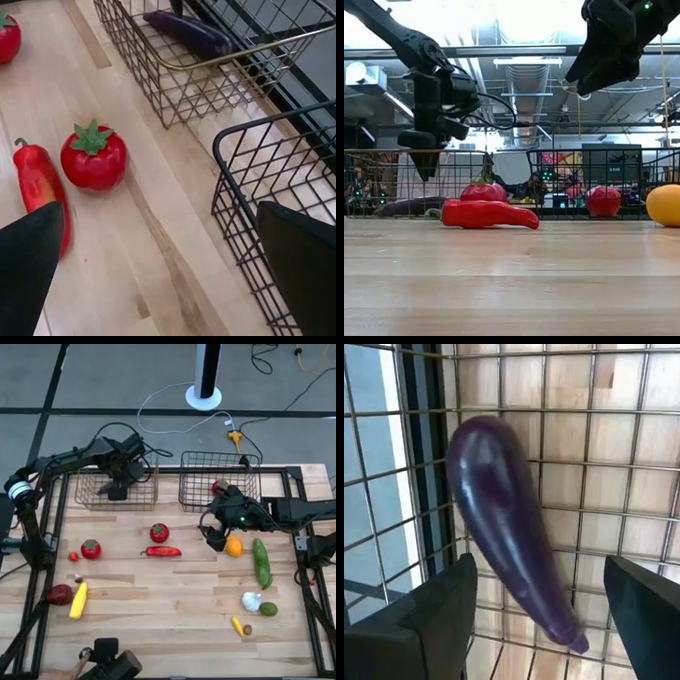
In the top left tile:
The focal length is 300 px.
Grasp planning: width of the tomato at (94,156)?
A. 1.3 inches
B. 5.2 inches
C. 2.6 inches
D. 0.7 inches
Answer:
C. 2.6 inches
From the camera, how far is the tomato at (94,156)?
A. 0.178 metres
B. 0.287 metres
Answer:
B. 0.287 metres
